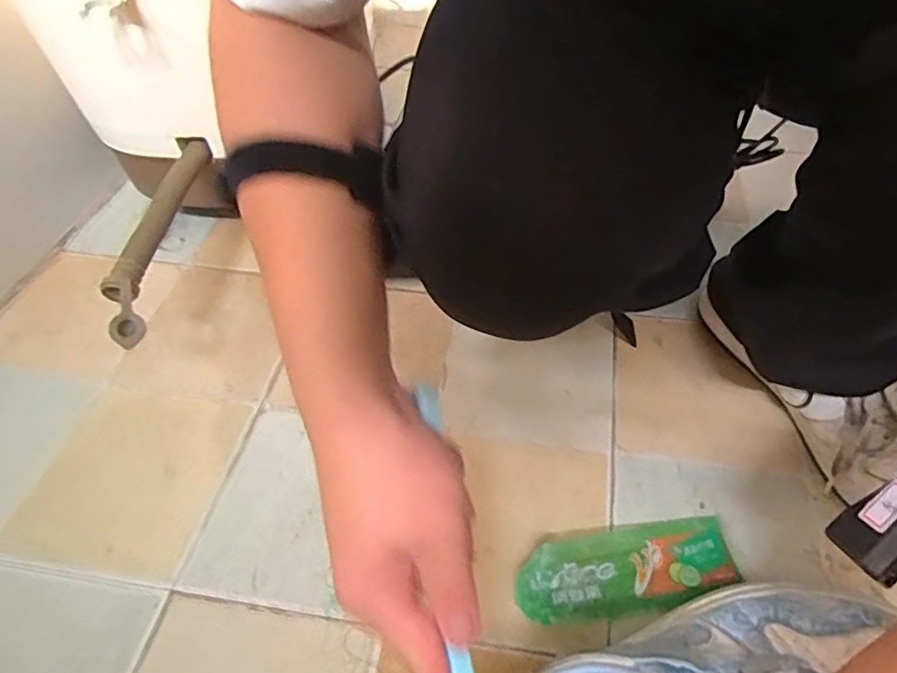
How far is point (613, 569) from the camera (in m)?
0.37
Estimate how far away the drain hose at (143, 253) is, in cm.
47.2
